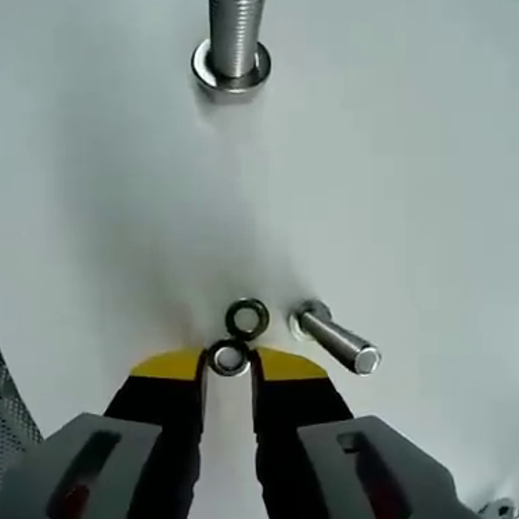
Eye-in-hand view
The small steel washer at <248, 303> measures 0.7 in across.
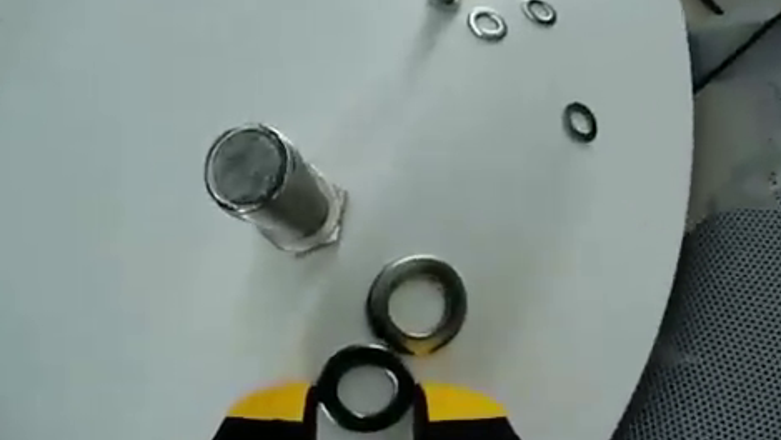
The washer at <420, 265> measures 1.4 in across.
